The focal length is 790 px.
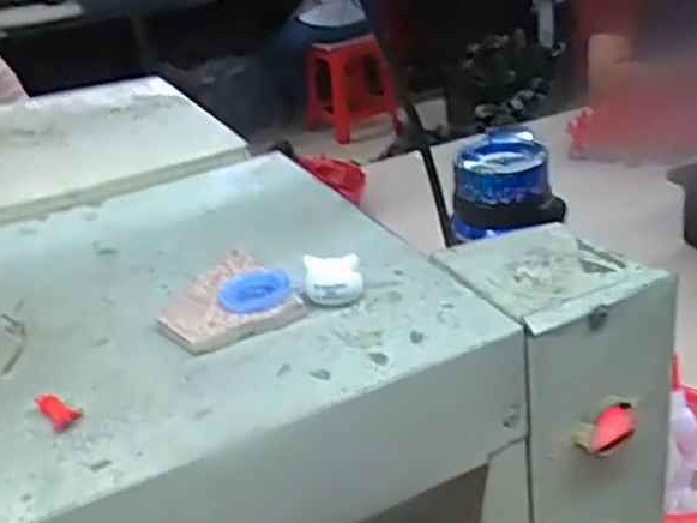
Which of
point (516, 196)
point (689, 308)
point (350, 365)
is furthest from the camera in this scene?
point (689, 308)

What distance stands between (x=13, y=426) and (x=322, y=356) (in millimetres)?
118

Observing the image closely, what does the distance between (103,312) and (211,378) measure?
85 mm

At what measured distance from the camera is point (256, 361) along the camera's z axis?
0.321 metres

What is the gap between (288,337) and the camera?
33.2 centimetres

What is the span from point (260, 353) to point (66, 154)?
0.362 m

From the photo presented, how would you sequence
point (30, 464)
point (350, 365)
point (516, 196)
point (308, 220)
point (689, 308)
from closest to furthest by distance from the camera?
point (30, 464) → point (350, 365) → point (308, 220) → point (516, 196) → point (689, 308)

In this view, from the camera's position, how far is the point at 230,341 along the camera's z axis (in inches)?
13.01

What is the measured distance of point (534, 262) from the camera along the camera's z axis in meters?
0.368

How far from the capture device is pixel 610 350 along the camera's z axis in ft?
1.129

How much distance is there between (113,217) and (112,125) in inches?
7.94

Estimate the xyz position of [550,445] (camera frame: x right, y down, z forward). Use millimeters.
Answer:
(91, 84, 353)

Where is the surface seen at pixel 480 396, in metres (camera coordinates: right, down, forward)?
(0.055, 0.056, 0.323)

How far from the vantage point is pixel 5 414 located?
0.308 m

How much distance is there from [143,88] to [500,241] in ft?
1.582

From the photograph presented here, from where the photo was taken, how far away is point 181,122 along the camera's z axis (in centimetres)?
65.1

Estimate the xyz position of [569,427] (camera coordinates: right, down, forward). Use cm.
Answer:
(10.0, 7.5, 35.3)

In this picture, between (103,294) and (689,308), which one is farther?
(689,308)

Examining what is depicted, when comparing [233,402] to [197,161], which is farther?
[197,161]

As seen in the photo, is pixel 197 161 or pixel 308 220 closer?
pixel 308 220

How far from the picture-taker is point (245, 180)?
1.671 ft

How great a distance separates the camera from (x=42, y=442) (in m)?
0.291

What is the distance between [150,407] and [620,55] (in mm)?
1267
